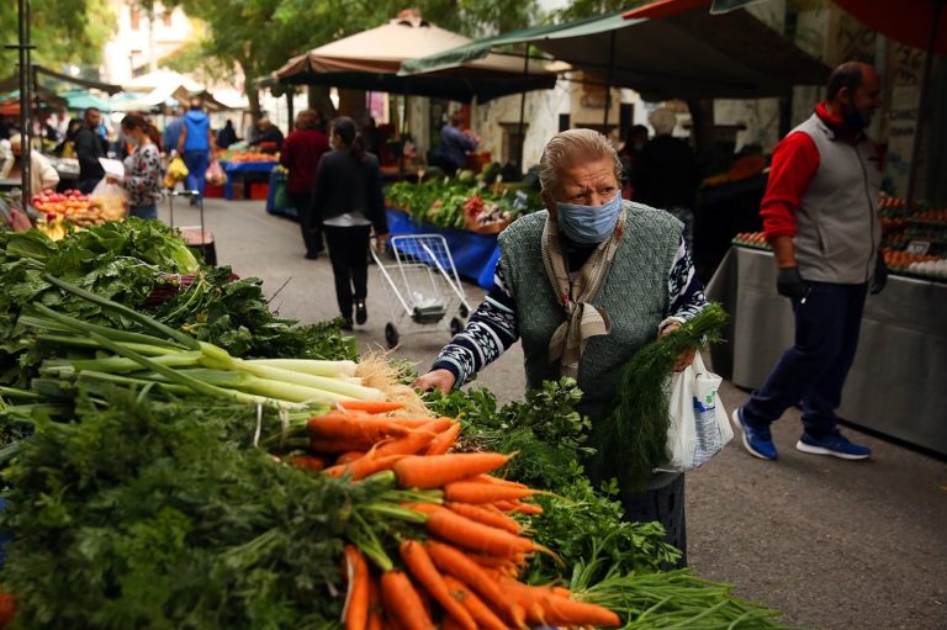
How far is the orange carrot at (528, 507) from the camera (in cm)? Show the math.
Opposite edges: (513, 506), (542, 510)
Physical span ≈ 7.0 cm
Span in pixels = √((542 − 513)² + (510 − 506)²) = 29 px
Focal length ≈ 990 px
Depth = focal length × physical span ÷ span in pixels = 990 × 7.0 ÷ 29 = 239.0 cm
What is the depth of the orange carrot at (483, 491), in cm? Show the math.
Opposite edges: (444, 493), (533, 493)
Physical span ≈ 20.1 cm
Span in pixels = 533 − 444 = 89 px
Depth = focal length × physical span ÷ span in pixels = 990 × 20.1 ÷ 89 = 223.6 cm
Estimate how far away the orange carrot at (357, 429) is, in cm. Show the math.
Opposite edges: (309, 436), (408, 426)
Physical span ≈ 22.6 cm
Span in pixels = √((408 − 309)² + (436 − 426)²) = 100 px
Depth = focal length × physical span ÷ span in pixels = 990 × 22.6 ÷ 100 = 223.7 cm
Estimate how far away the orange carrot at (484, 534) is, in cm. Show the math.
Opposite edges: (421, 505), (533, 547)
Physical span ≈ 24.7 cm
Span in pixels = √((533 − 421)² + (547 − 505)²) = 120 px
Depth = focal length × physical span ÷ span in pixels = 990 × 24.7 ÷ 120 = 203.8 cm
